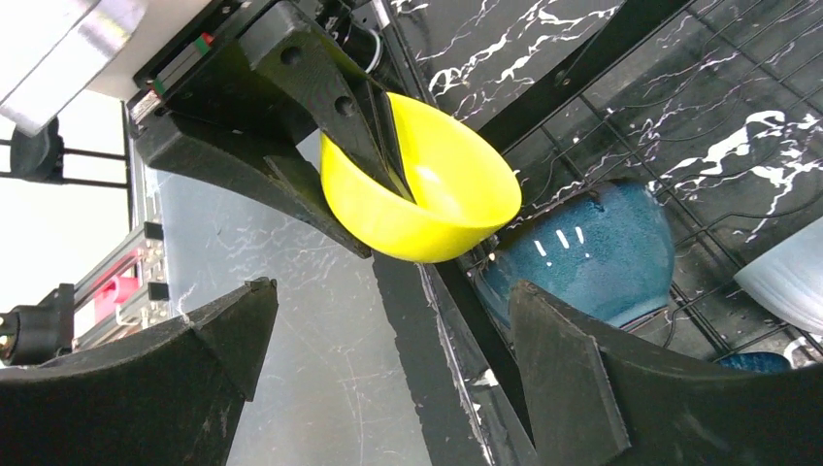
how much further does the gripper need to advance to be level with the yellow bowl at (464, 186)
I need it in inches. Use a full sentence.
The approach depth from the fingertips to the yellow bowl at (464, 186) is about 3.9 inches.

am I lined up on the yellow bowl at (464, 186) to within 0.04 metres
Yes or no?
No.

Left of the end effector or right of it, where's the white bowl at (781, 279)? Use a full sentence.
To line up with the white bowl at (781, 279), the gripper must shift right.

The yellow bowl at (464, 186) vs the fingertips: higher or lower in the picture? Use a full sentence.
The yellow bowl at (464, 186) is higher in the picture.

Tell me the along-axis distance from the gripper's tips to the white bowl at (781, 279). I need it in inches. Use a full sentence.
Projected onto the approach axis, the distance from the fingertips to the white bowl at (781, 279) comes to 0.8 inches.

